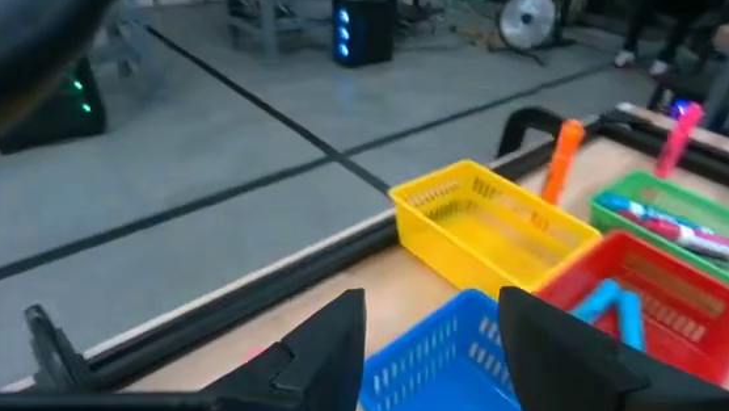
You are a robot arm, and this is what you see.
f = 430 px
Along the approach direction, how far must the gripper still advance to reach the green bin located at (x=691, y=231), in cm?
24.6 cm
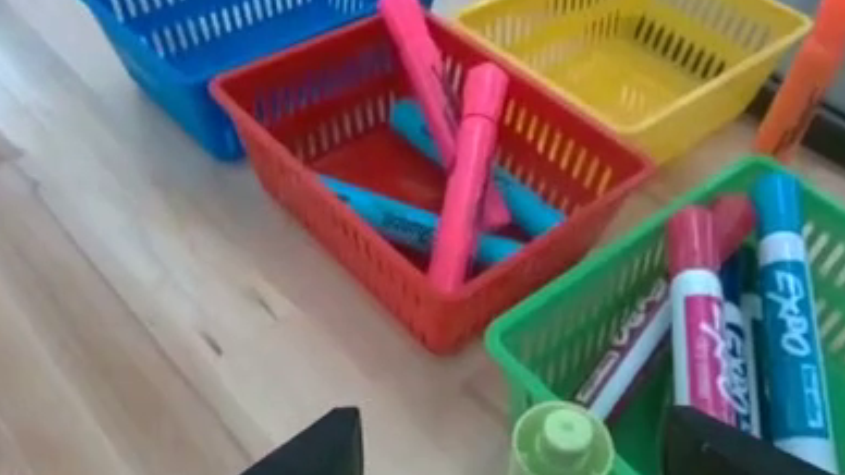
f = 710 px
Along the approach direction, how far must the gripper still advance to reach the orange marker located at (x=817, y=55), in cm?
19.3 cm
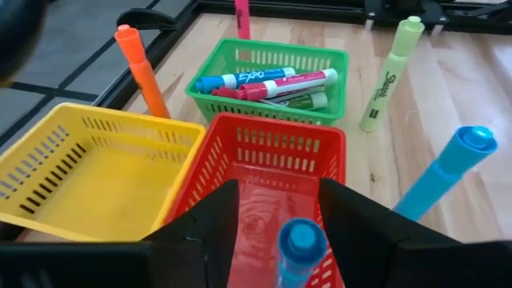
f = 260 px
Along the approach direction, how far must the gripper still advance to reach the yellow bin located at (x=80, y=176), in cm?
13.2 cm
